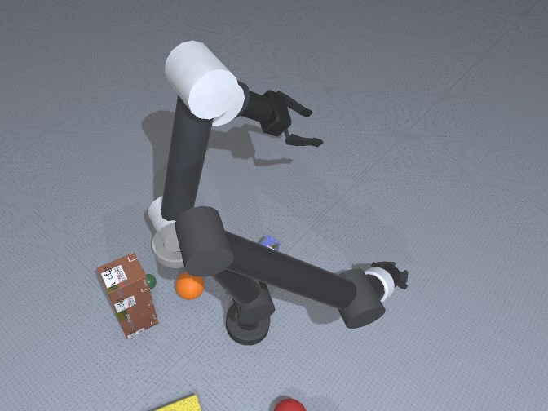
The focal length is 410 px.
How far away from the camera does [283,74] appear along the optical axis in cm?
162.3

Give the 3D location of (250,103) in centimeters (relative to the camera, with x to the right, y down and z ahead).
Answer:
(-4.8, -20.6, 82.3)

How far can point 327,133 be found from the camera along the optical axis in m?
1.407

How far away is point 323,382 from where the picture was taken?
0.861m

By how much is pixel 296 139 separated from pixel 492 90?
117.4 cm

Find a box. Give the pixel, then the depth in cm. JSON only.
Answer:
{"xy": [129, 294], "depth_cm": 75.3}

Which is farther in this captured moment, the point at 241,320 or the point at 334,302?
the point at 241,320

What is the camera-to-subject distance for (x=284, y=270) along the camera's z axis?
660mm

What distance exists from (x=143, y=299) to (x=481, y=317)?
2.580 feet

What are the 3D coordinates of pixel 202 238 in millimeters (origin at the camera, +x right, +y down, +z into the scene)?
(-105, 48, 584)

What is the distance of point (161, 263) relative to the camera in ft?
3.262

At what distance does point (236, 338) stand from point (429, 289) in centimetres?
50.0

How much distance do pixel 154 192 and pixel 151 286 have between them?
12.79 inches

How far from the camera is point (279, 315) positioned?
0.948 m

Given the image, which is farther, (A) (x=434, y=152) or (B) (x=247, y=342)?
(A) (x=434, y=152)

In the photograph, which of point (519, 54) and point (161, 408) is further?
point (519, 54)

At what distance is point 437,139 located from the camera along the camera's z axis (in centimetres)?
144.4

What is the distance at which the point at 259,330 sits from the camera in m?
0.881
